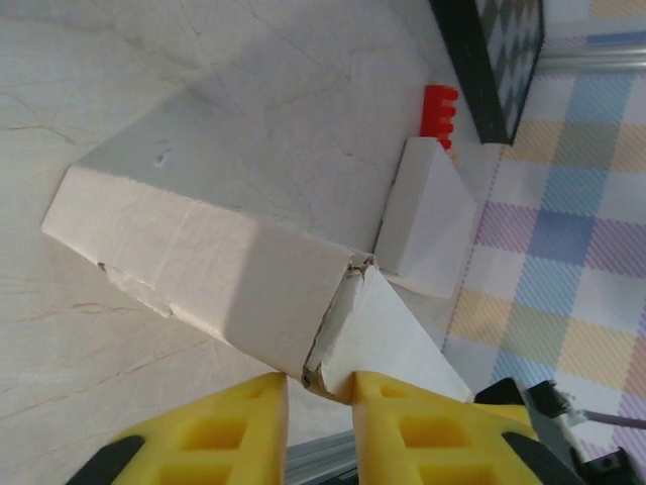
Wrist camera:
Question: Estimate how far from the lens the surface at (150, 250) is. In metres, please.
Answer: I'd say 0.108 metres.

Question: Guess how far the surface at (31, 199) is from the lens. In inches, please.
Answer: 5.6 inches from the camera.

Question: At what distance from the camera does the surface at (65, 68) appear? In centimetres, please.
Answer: The camera is 14.2 centimetres from the surface at (65, 68).

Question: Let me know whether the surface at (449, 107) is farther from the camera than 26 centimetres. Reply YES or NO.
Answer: YES

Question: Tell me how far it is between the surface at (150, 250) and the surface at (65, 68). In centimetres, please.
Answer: That's roughly 8.7 centimetres.

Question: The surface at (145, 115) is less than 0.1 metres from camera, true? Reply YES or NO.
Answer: NO

